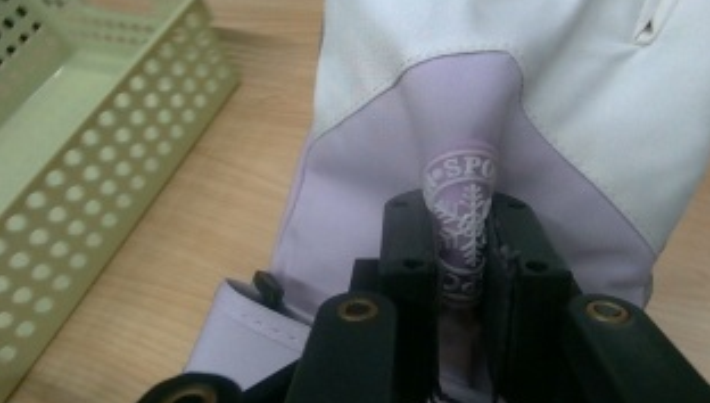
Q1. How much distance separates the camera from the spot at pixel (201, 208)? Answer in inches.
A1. 13.5 inches.

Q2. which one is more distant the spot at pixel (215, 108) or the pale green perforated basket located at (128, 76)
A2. The spot at pixel (215, 108).

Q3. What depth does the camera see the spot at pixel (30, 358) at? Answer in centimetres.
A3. 30.2 centimetres.

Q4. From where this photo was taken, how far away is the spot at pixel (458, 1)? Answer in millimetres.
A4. 96 millimetres.

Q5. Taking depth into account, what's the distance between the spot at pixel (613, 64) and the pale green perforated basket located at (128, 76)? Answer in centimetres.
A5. 28.5 centimetres.

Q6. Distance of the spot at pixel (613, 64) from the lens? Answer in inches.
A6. 4.2 inches.

